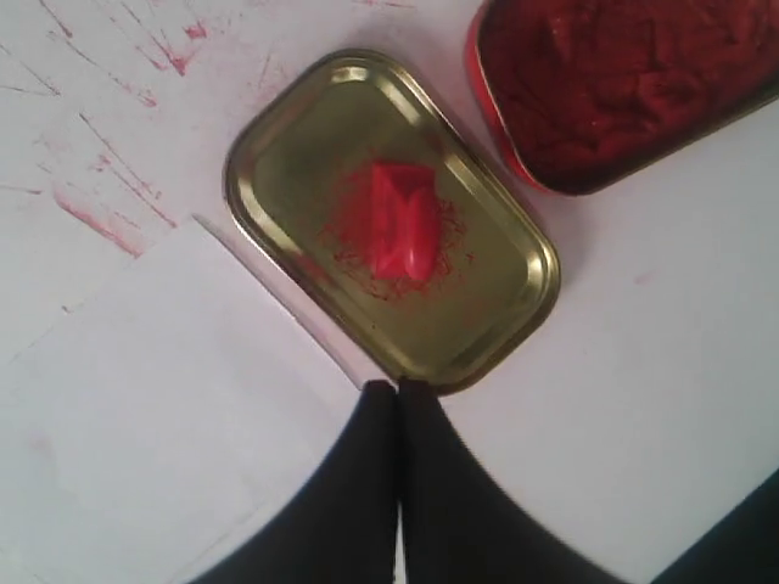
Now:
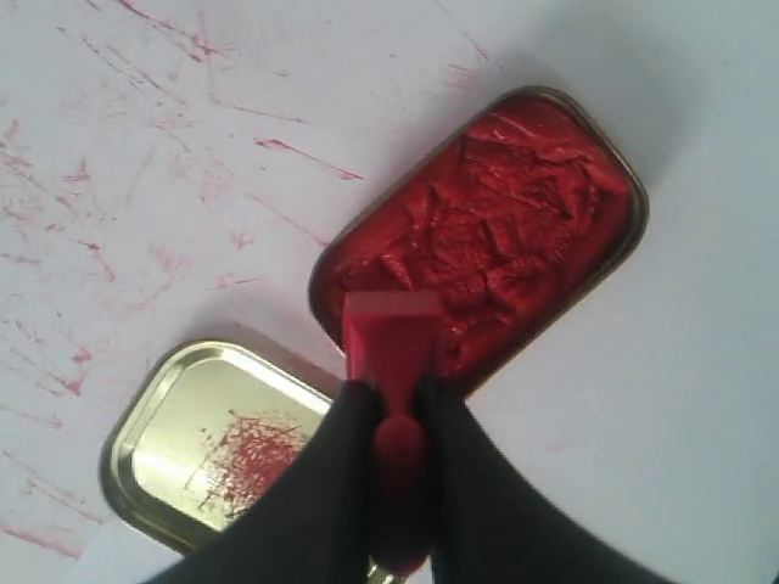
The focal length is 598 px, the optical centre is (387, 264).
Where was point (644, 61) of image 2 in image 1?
out of view
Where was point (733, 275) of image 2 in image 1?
out of view
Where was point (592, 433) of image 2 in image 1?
[674, 271]
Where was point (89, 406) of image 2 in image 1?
[191, 92]
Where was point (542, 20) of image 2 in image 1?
out of view
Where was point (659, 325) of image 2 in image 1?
[768, 183]
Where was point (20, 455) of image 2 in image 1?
[98, 124]
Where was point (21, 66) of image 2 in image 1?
out of view
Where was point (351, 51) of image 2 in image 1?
out of view
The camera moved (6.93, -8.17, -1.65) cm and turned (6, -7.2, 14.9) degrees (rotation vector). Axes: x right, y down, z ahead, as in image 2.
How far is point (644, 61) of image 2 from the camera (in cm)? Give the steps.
In image 1: out of view, so can't triangulate
Estimated depth ≈ 25.9 cm
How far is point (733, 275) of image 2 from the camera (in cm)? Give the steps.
In image 1: out of view, so can't triangulate
Estimated depth ≈ 26.5 cm
